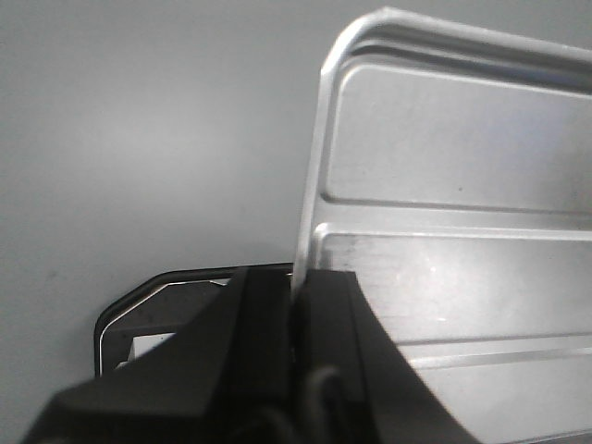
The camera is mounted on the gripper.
For this image, determine the depth of the grey table at (138, 139). No need to be exact. Answer in a sentence. The camera sees the grey table at (138, 139) at a depth of 907 mm.
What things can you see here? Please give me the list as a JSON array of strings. ["silver metal tray", "black object with an angular rim", "dark gripper fingers", "grey surface"]
Quick sanity check: the spot at (427, 178) more than 100 mm out from the camera? Reply YES or NO. YES
How far is the point at (166, 301) from me, looking through this camera? No need to be exact. Answer in a sentence. Measured from the camera, the point at (166, 301) is 900 mm away.
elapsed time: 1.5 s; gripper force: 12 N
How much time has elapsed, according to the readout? The elapsed time is 1.5 s.
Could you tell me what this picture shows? A dark gripper reaches down at the edge of a silver metal tray with raised ridges, with a black angular-rimmed object beside it on a plain grey surface.
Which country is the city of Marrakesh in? Marrakesh is in Morocco.
The point at (166, 301) and the grey table at (138, 139): distance? No need to be exact. Answer in a sentence. As the crow flies, the point at (166, 301) to the grey table at (138, 139) is 325 mm.
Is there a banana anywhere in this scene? No, there isn't.
